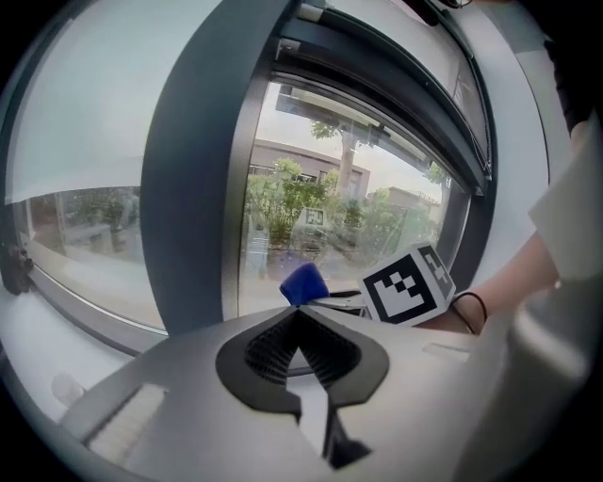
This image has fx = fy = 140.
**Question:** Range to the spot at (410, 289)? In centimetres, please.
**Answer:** Somewhere near 9.3 cm.

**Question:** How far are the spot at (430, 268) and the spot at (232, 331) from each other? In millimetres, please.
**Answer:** It comes to 144 mm.

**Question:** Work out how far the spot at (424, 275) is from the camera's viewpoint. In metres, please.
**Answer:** Close to 0.089 m.

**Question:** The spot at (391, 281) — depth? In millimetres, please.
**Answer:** Maybe 105 mm.

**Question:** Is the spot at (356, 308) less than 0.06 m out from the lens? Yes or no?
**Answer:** no

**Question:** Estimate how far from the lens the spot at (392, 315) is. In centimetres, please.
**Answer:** It's 9.9 cm away.

